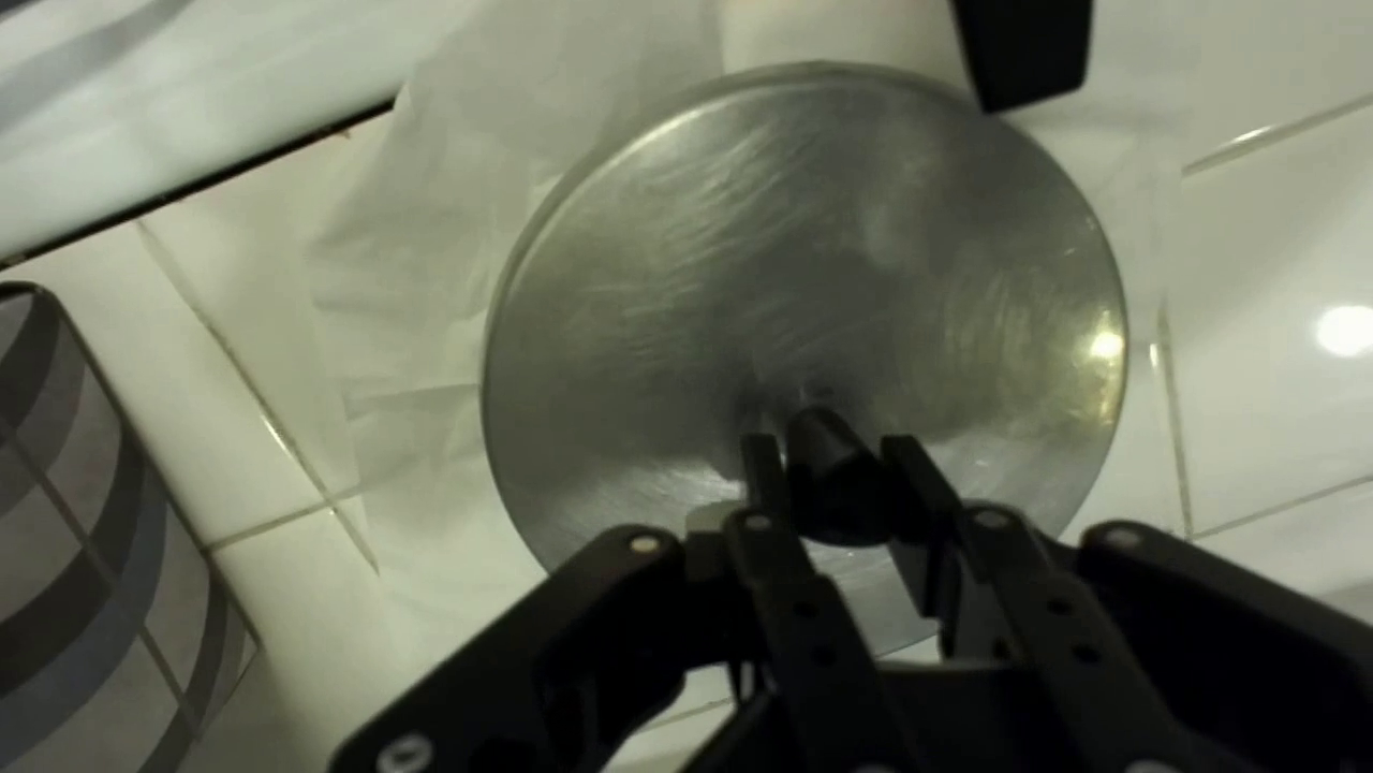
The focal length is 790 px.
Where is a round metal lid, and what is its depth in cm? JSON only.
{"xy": [794, 237], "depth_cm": 16.4}
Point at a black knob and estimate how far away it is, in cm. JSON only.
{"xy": [839, 490], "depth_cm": 15.2}
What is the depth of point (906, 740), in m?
0.074
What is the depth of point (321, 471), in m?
0.209
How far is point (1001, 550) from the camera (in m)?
0.118
